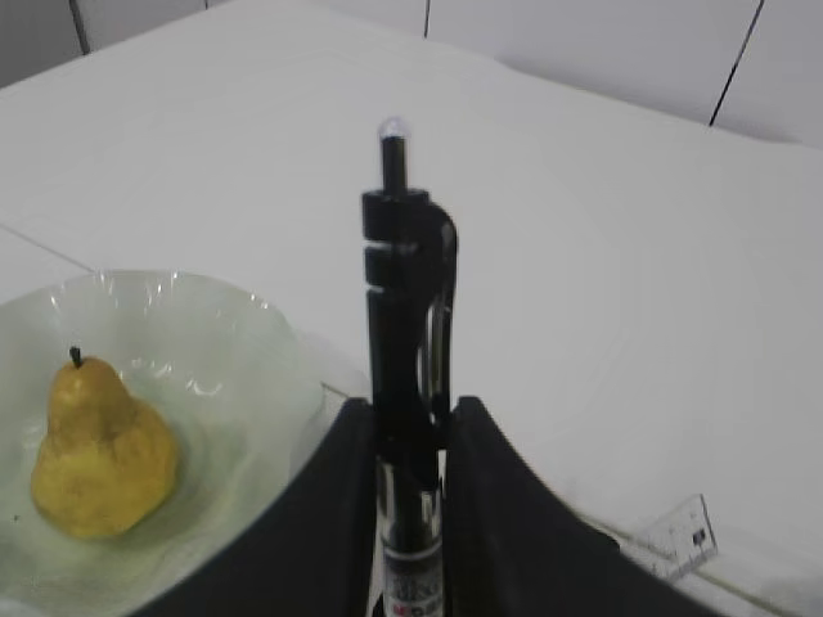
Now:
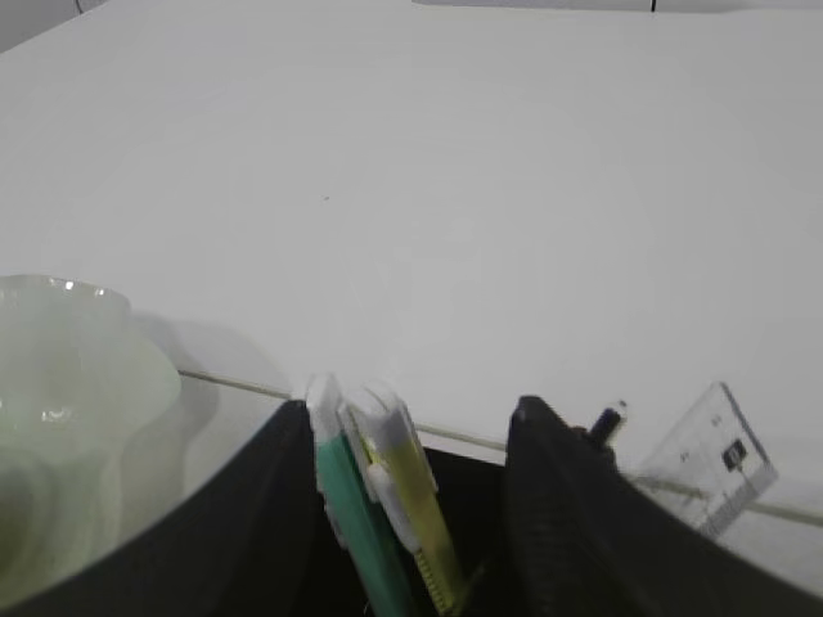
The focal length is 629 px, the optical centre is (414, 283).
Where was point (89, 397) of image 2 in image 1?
[238, 381]
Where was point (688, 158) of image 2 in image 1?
[714, 286]
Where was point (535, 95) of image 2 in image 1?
[599, 196]
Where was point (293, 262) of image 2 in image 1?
hidden
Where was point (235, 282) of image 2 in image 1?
[342, 308]
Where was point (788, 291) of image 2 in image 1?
[767, 418]
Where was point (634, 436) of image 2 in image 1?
[629, 502]
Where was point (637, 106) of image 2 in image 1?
[682, 226]
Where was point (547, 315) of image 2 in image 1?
[580, 394]
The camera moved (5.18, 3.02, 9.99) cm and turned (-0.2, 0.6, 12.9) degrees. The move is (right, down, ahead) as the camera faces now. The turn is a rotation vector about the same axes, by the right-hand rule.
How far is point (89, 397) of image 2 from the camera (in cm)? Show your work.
Same point in image 1: (238, 381)
Lens distortion: small
Without the rotation = (238, 381) rotated by (0.2, -0.6, -12.9) degrees = (257, 417)
Disparity in x = 257 - 89 = 168 px
Pixels from centre = 257 - 414 = -157 px
Depth = (focal length * move right - pixels from centre * move ahead) / disparity = (629 * 5.18 - (-157) * 9.99) / 168 = (3258.22 - (-1568.43)) / 168 = 4826.65 / 168 = 28.7 cm
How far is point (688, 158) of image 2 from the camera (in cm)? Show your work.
Same point in image 1: (714, 286)
Lens distortion: small
Without the rotation = (714, 286) rotated by (0.2, -0.6, -12.9) degrees = (699, 218)
Disparity in y = 218 - 158 = 60 px
Pixels from centre = 218 - 283 = -65 px
Depth = (focal length * move down - pixels from centre * move ahead) / disparity = (629 * 3.02 - (-65) * 9.99) / 60 = (1899.58 - (-649.35)) / 60 = 2548.93 / 60 = 42.5 cm
